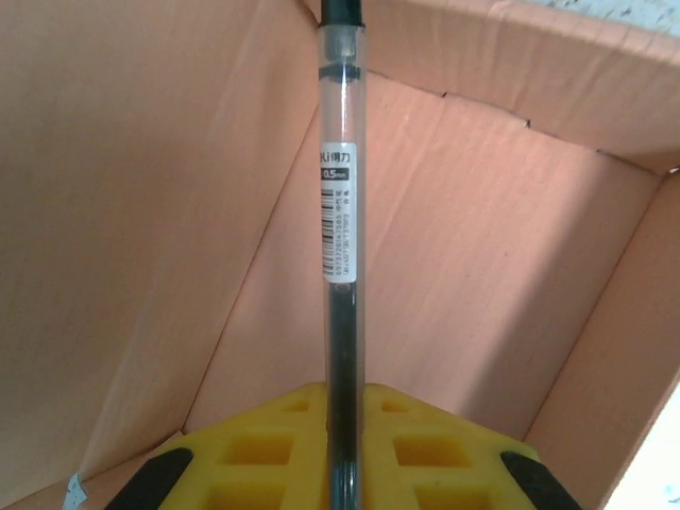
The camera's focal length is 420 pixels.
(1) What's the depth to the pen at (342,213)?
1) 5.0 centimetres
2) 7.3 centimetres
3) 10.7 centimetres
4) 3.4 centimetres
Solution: 2
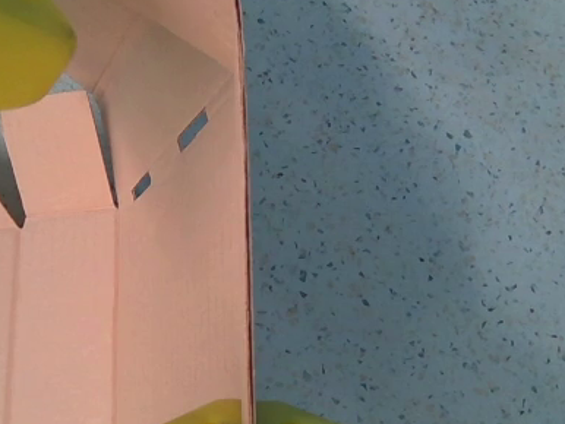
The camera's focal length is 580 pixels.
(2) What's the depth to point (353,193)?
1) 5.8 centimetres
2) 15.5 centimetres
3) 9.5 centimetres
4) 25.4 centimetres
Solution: 4
